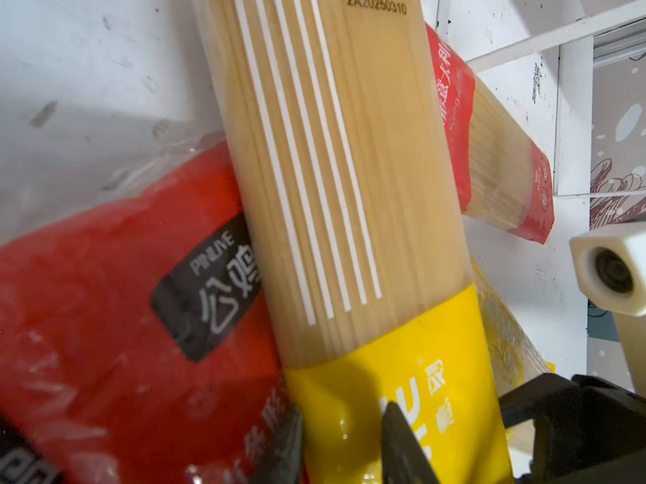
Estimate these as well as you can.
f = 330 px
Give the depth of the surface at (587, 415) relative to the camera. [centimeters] That's 15.6 cm.
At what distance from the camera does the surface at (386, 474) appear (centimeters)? Its depth is about 8.6 cm.
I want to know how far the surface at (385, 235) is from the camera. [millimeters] About 95 mm from the camera.
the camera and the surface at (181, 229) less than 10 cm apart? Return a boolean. true
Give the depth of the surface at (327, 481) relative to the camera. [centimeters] About 9.5 cm.
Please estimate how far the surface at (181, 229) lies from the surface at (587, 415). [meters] Looks like 0.195 m.
